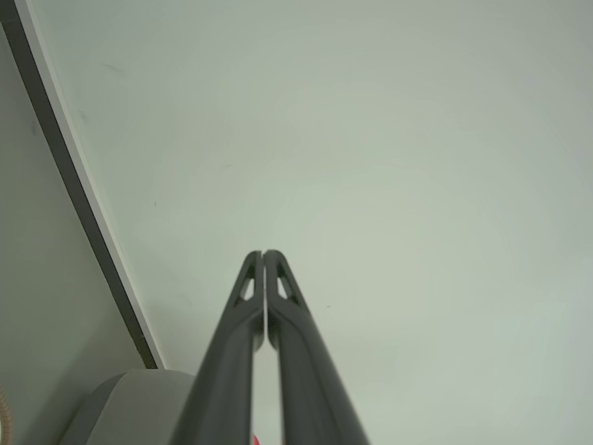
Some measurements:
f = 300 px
Depth to the spot at pixel x=468, y=247, please.
Approx. 75 centimeters

Give a pixel on a wall, and its distance along the optical axis in centimetres.
x=356, y=154, 63 centimeters

